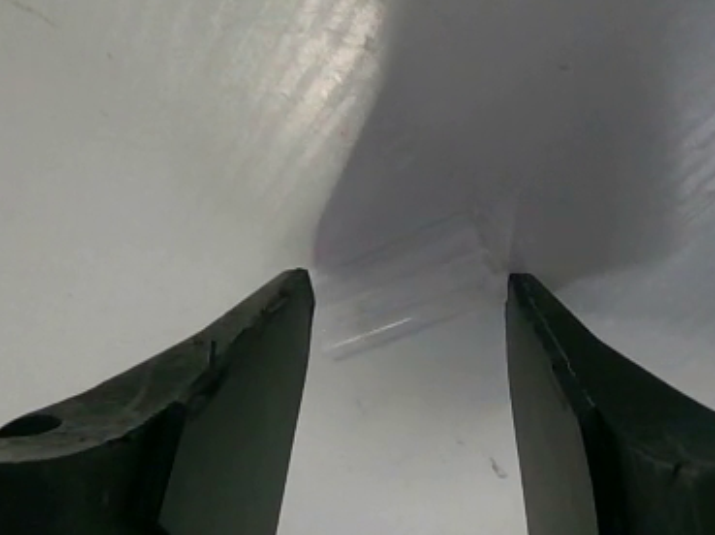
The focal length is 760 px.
Could you check which is nearer to the camera, the surface at 161,534 or the surface at 665,196? Reply in plain English. The surface at 161,534 is closest.
need distance the surface at 586,516 to the surface at 161,534
Reply in plain English. Close to 0.041 meters.
Estimate the distance between the camera and the surface at 586,516. Reply in plain English. It's 0.074 meters away.
With the surface at 126,481 as zero, what's the depth of the surface at 279,86? Reply in plain English. Around 0.066 meters deeper.
In terms of depth, which comes first from the camera: the surface at 485,194 or the surface at 109,208? Reply in plain English. The surface at 485,194.
Between the surface at 109,208 and the surface at 279,86, how far is it? Reply in plain English. Around 0.052 meters.
